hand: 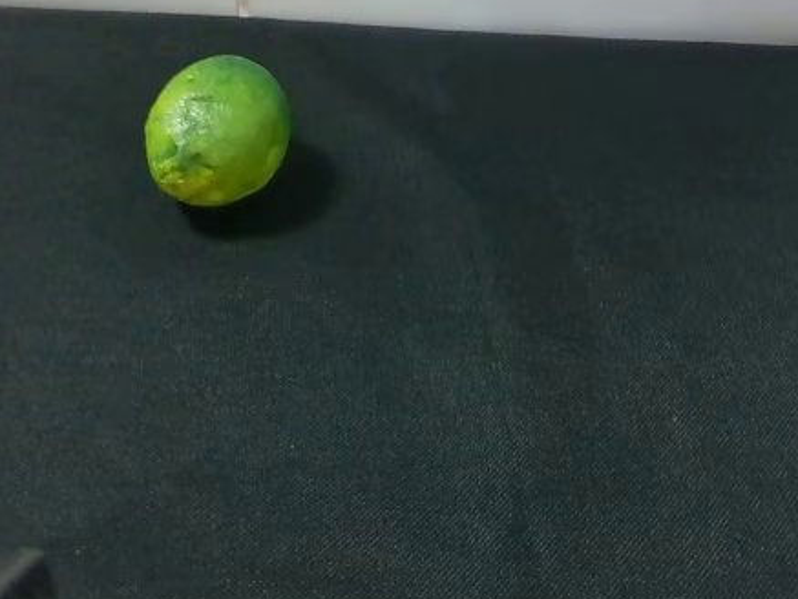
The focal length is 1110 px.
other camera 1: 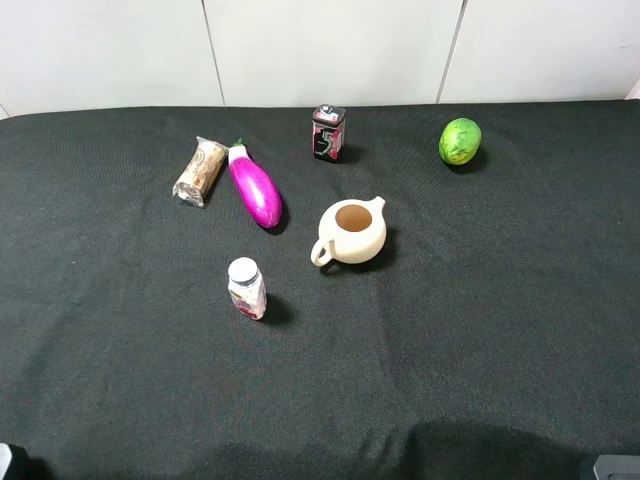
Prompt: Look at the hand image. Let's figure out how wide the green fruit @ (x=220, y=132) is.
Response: 2.7 inches

